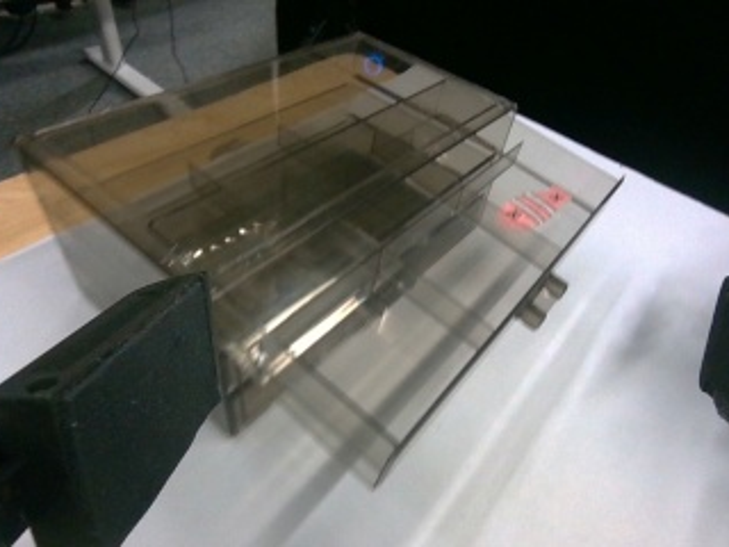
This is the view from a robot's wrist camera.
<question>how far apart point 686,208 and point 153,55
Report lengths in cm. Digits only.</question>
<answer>178.3</answer>
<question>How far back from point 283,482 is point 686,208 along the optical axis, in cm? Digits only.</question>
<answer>18.7</answer>
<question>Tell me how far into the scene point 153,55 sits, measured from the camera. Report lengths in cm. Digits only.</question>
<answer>173.7</answer>
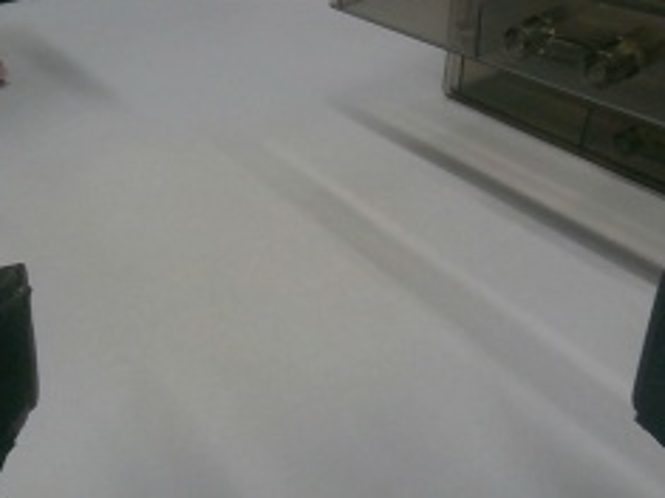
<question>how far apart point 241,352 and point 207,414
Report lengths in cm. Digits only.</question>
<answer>2.5</answer>
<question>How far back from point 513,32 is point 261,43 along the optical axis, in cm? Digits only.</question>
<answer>21.0</answer>
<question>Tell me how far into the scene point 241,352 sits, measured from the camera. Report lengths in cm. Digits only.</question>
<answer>19.3</answer>
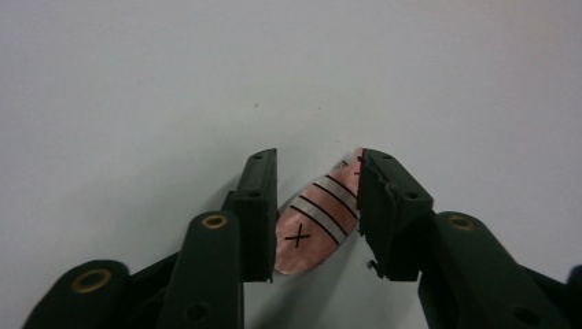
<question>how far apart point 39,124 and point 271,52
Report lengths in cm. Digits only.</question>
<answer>10.5</answer>
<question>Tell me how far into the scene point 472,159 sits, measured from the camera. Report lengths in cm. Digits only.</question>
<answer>13.3</answer>
